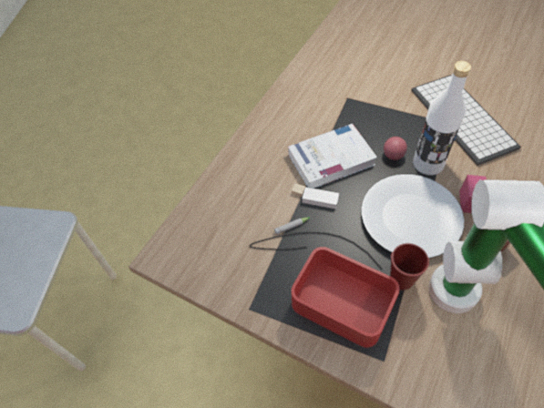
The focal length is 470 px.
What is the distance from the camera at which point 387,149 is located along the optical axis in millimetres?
1157

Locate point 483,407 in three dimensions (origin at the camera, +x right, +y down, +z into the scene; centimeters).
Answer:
(38.4, 37.0, 85.5)

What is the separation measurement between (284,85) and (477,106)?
0.530 meters

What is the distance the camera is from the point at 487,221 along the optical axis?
70.0cm

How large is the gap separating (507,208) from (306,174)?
0.525 metres

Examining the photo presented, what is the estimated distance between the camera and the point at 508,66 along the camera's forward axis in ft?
4.481

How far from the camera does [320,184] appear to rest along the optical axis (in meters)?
1.151

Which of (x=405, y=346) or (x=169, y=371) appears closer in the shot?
(x=405, y=346)

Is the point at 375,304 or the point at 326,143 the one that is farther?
the point at 326,143

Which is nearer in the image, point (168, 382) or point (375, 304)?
point (375, 304)

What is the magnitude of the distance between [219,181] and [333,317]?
461 mm

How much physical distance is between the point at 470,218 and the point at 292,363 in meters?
0.972

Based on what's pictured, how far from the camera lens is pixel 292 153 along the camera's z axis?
1186mm

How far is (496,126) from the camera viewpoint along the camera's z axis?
47.86 inches

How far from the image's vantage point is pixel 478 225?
0.730 meters

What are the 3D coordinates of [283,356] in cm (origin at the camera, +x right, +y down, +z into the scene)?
(4.5, 57.9, 179.1)

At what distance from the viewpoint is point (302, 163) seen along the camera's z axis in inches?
45.52
